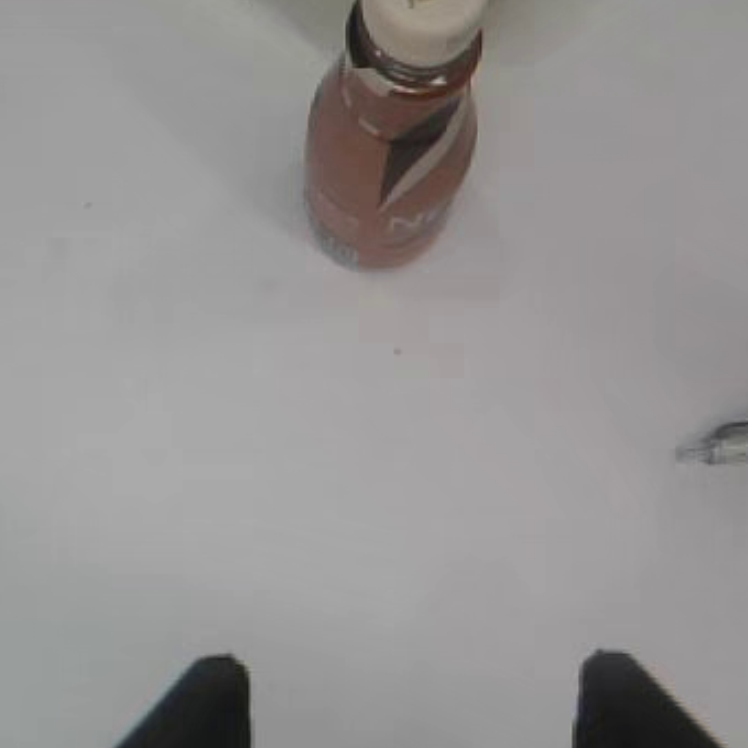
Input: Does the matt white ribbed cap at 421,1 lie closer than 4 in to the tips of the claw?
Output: no
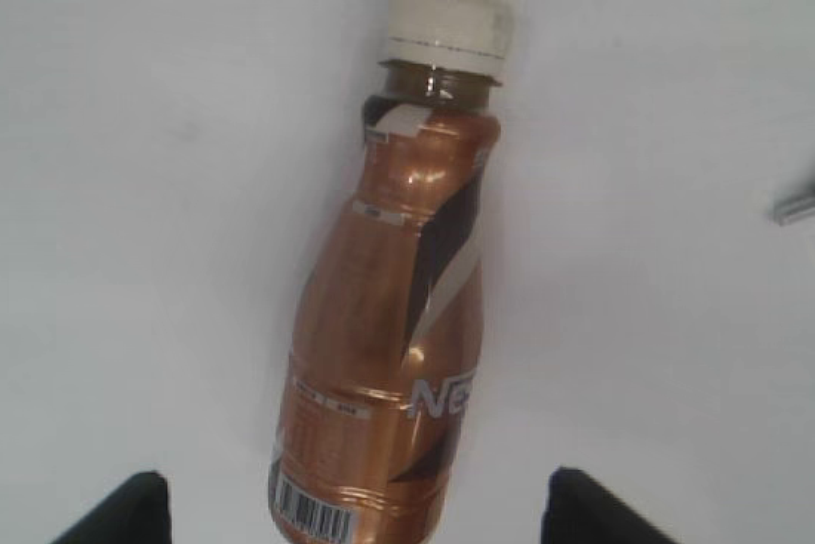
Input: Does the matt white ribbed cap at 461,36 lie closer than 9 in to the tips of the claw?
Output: yes
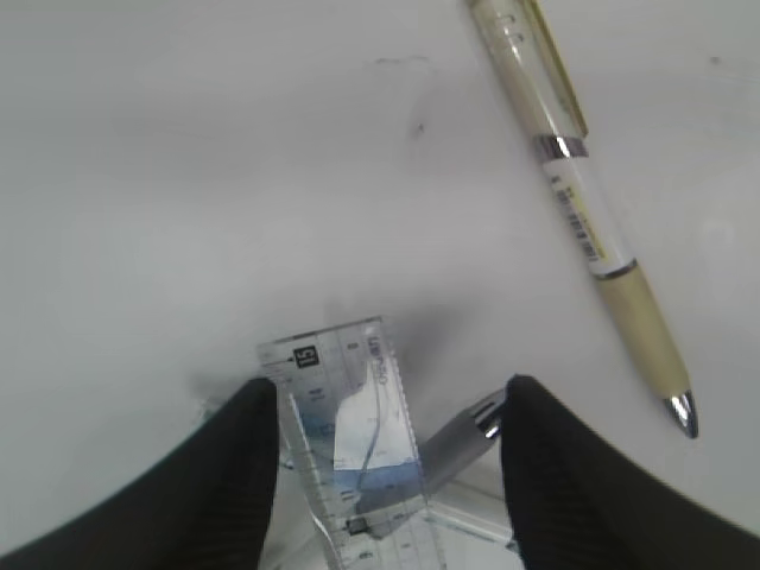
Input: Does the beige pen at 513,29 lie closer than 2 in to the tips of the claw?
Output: no
